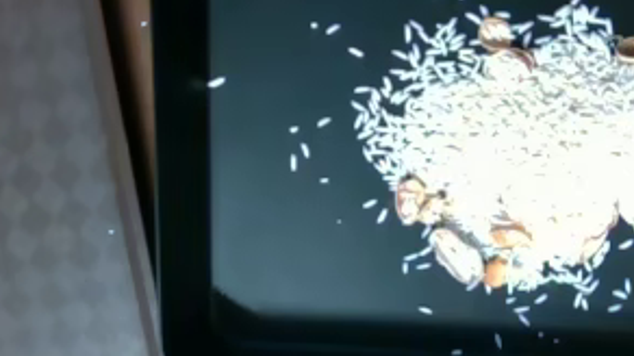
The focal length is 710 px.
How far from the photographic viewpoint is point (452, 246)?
11.41 inches

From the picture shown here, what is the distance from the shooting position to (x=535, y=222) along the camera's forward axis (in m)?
0.28

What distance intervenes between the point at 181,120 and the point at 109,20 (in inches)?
2.12

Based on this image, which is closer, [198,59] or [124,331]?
[198,59]

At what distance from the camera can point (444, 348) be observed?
11.71 inches

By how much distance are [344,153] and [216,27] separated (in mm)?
72

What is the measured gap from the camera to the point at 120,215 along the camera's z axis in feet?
1.01

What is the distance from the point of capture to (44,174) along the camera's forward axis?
30.8 cm

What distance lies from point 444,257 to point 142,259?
5.09 inches

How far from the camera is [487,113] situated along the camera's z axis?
0.28m

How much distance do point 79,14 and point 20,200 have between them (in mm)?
84

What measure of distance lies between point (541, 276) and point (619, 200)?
1.73 inches

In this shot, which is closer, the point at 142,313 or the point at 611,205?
the point at 611,205

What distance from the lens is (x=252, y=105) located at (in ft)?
0.96

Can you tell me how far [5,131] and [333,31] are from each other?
145 mm

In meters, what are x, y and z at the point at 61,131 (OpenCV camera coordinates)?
(-0.107, -0.019, 0.305)

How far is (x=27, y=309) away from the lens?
1.043ft

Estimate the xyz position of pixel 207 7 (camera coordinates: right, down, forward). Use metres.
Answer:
(-0.043, -0.067, 0.290)

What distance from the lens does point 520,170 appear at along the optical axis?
0.28 metres

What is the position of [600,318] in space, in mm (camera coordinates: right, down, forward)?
(120, 59, 287)
